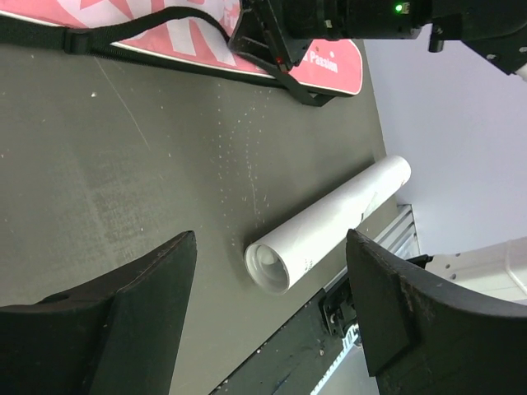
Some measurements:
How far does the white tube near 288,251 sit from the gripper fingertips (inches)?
Around 8.2 inches.

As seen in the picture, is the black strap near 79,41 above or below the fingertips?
Above.

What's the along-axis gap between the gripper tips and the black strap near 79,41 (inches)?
Around 6.9 inches.

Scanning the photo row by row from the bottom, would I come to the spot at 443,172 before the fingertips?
No.

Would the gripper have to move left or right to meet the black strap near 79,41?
Left.

